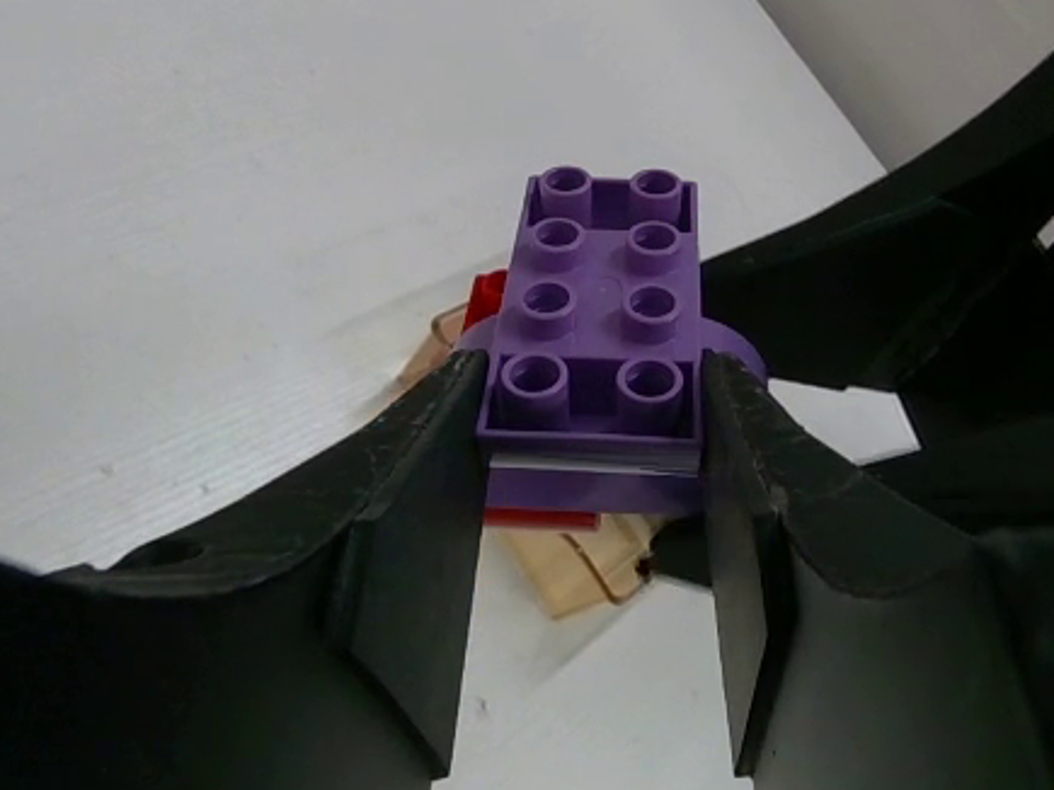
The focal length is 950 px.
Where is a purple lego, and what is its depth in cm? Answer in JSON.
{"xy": [597, 340], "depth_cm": 14.3}
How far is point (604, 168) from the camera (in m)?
0.66
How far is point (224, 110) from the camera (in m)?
0.52
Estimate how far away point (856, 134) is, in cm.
84.2
